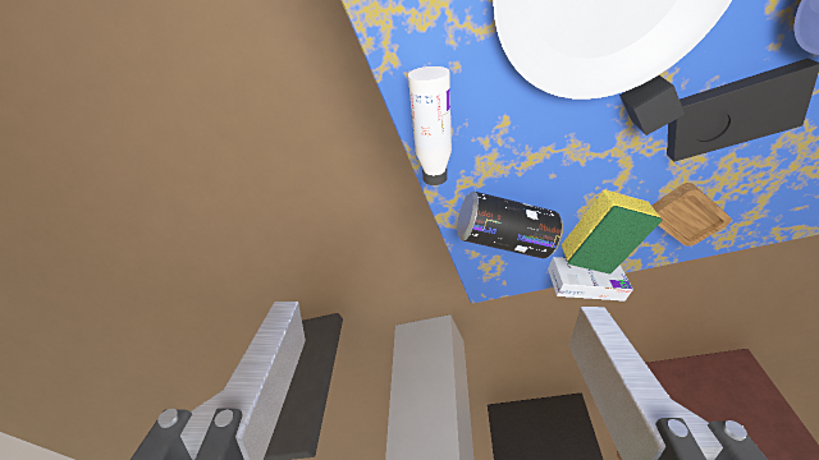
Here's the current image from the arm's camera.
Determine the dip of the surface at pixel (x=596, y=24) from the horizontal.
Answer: 0 degrees.
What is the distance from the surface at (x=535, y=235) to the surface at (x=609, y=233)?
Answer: 4 in.
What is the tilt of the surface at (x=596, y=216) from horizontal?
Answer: 89 degrees.
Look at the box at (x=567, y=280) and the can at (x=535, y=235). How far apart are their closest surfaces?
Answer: 2 in.
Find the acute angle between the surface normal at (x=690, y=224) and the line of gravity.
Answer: 0 degrees.
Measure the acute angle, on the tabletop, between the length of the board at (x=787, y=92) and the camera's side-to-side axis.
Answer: 22 degrees.
